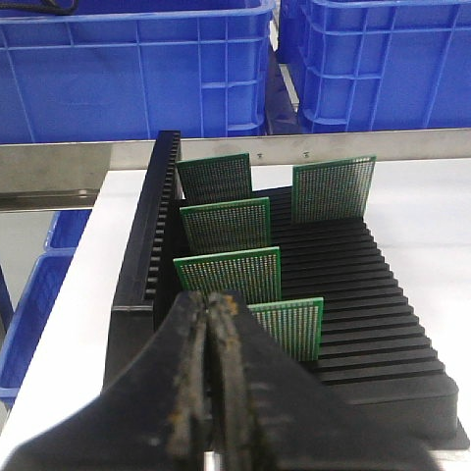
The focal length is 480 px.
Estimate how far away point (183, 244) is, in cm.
34.4
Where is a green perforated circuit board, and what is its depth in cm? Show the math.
Position in the image: (231, 226)
Endpoints: (185, 231), (270, 221)
Size in the image = sqrt((270 - 185)^2 + (231 - 221)^2) = 86 px
Real size: about 6.0 cm
Distance = focal length * real size / size in the image = 480 * 6.0 / 86 = 33.5 cm
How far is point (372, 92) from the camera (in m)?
0.555
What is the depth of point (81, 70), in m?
0.531
